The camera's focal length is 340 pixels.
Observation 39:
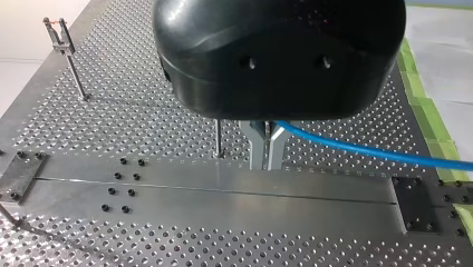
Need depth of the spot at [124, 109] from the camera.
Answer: Depth: 66.0 centimeters.
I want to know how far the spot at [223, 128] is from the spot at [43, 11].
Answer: Around 147.8 centimeters, point to point.
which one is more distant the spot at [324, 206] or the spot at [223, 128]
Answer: The spot at [223, 128] is the more distant one.
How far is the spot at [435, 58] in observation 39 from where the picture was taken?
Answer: Around 82.0 centimeters.
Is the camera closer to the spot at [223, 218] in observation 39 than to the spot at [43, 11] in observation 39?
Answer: Yes.
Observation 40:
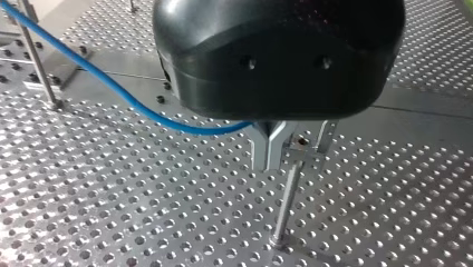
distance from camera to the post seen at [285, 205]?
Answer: Roughly 26.3 centimeters from the viewpoint.
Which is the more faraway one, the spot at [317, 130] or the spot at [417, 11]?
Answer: The spot at [417, 11] is further.
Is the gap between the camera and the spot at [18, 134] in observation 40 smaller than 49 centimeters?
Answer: Yes.
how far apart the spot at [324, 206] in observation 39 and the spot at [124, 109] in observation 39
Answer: 41.2 centimeters
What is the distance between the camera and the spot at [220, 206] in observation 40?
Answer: Estimated at 32.6 centimeters.
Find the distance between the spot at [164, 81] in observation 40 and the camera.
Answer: Somewhere near 46.8 centimeters.
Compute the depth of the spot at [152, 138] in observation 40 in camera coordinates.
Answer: 38.7 centimeters or so.
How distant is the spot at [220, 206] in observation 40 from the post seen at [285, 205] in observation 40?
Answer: Looks like 8.4 centimeters.
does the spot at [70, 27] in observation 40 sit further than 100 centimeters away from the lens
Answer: No.
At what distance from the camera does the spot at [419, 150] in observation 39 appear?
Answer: That's 61.3 centimeters.
